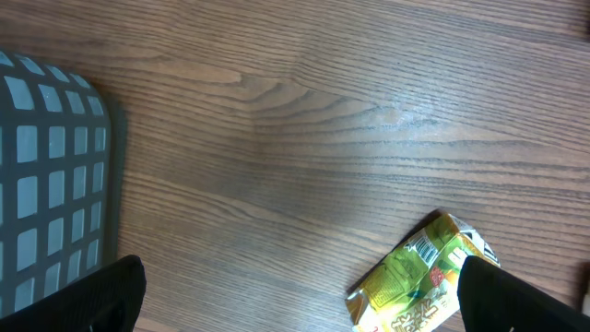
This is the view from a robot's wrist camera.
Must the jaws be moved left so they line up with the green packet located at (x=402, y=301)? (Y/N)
N
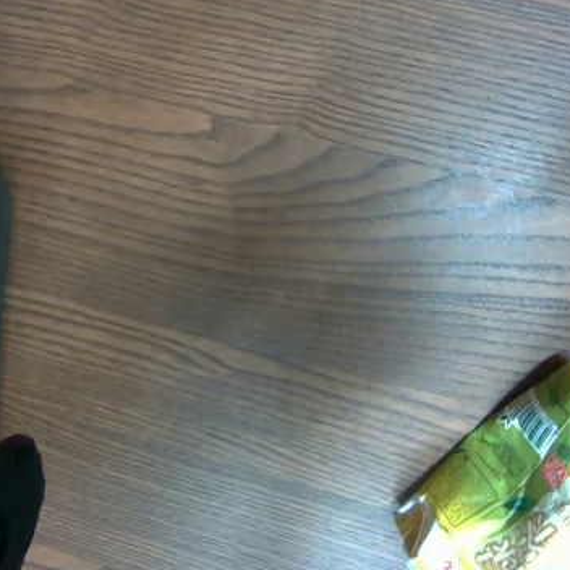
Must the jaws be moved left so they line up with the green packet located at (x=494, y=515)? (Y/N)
N
